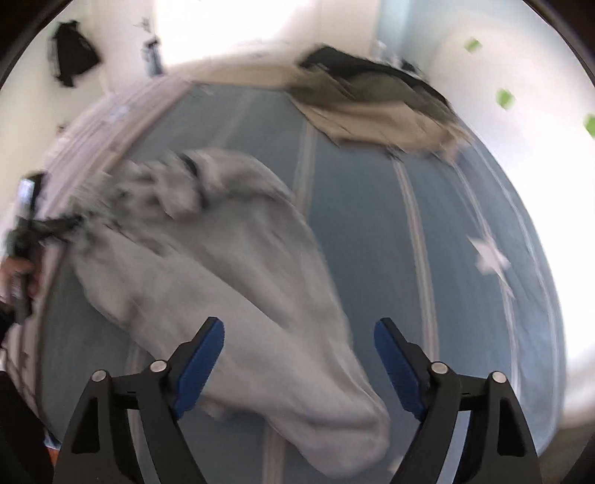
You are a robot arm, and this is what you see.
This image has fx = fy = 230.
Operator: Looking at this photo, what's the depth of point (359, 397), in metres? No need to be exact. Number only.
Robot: 0.18
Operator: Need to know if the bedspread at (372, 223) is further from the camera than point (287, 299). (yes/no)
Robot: yes
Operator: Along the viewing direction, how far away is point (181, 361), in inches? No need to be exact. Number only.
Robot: 3
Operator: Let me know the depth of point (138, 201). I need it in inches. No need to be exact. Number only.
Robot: 11
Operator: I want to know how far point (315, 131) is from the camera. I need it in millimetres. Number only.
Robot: 414
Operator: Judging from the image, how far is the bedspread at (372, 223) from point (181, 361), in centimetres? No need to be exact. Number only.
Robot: 29
